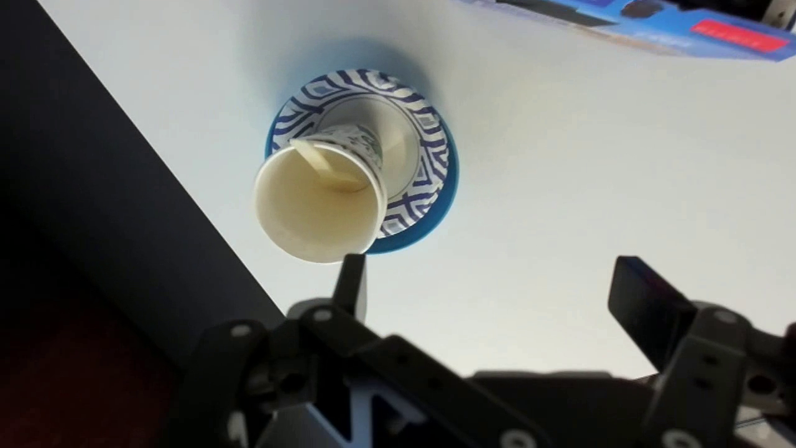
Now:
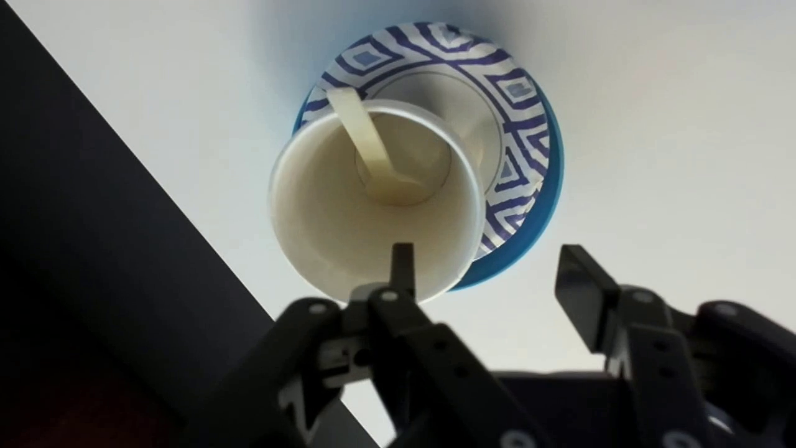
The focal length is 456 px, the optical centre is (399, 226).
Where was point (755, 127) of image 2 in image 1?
[602, 151]
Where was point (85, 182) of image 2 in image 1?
[78, 138]
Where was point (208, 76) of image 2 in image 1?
[203, 79]
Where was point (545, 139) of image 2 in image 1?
[443, 155]
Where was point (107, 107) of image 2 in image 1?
[119, 94]
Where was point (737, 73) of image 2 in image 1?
[590, 113]
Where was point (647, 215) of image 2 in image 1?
[528, 207]
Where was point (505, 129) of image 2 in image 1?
[420, 144]
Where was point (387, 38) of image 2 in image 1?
[337, 79]
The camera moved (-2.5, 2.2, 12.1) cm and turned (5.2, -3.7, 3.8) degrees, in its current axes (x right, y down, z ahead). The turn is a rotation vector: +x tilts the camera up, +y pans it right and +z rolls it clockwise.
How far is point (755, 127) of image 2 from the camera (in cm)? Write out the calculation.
Same point in image 1: (602, 151)
Lens distortion: small
Corrected for the turn = (602, 151) rotated by (-5.2, 3.7, -3.8) degrees = (631, 177)
Shift in x = 631 - 755 = -124 px
Pixels from centre = 631 - 399 = 232 px
Depth = (focal length * move right - pixels from centre * move ahead) / shift = (456 * (-2.5) - 232 * 12.1) / (-124) = (-1140 - 2807.2) / (-124) = -3947.2 / (-124) = 31.8 cm
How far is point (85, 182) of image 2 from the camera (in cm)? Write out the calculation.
Same point in image 1: (78, 138)
Lens distortion: small
Corrected for the turn = (78, 138) rotated by (-5.2, 3.7, -3.8) degrees = (120, 202)
Shift in x = 120 - 85 = 35 px
Pixels from centre = 120 - 399 = -279 px
Depth = (focal length * move right - pixels from centre * move ahead) / shift = (456 * (-2.5) - (-279) * 12.1) / 35 = (-1140 - (-3375.9)) / 35 = 2235.9 / 35 = 63.9 cm
